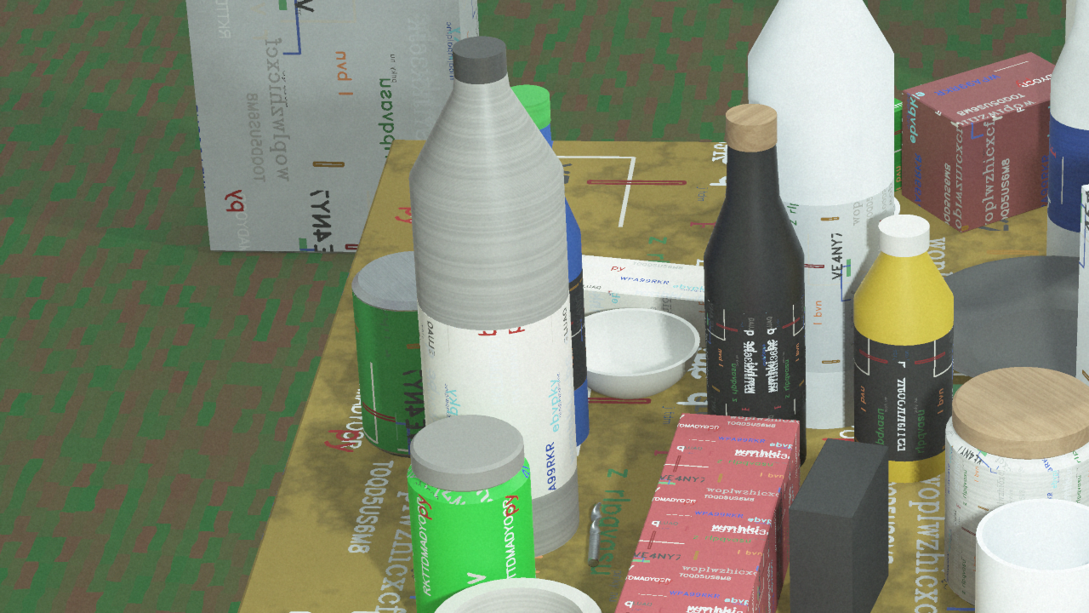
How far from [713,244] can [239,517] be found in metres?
1.425

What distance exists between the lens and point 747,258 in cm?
213.4

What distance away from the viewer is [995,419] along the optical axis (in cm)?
201.6

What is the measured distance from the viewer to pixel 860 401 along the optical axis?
218.3 cm

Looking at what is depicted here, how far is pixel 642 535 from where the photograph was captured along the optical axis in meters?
2.020

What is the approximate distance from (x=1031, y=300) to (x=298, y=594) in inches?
21.94

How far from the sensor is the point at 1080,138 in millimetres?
2349

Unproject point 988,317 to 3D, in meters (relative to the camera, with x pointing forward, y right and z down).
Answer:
(2.357, 0.288, 0.007)

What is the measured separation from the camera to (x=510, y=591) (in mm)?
2019

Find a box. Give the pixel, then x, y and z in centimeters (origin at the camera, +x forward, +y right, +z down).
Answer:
(978,142), at (244.9, 29.3, -11.1)

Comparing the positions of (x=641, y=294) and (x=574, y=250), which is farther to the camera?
(x=641, y=294)

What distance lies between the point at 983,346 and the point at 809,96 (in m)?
0.267

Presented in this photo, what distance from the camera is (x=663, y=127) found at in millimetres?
4222

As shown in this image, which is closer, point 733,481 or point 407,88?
point 733,481

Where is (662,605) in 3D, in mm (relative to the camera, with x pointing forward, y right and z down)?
(1957, 64, 161)

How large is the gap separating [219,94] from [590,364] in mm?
1640

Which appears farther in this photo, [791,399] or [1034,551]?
[791,399]

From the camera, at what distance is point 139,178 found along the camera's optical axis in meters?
4.163
